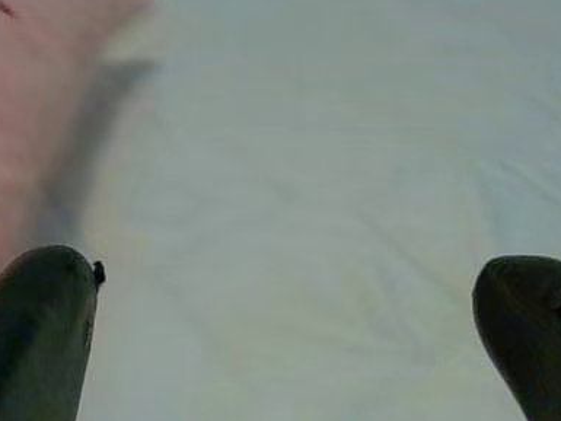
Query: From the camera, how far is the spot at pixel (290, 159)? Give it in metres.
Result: 0.369
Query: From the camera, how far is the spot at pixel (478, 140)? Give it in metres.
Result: 0.397
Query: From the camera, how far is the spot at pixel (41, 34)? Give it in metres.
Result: 0.295
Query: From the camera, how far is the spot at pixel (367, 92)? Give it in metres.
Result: 0.437
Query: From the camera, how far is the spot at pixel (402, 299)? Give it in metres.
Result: 0.288
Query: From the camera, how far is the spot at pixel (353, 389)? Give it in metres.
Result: 0.250
